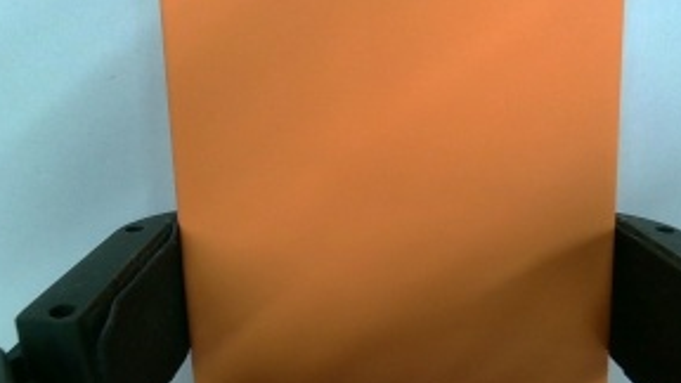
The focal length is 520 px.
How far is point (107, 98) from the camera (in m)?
0.097
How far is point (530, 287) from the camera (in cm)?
8.5
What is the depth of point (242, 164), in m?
0.081
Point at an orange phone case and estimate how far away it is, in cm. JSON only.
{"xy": [393, 88], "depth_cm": 7.9}
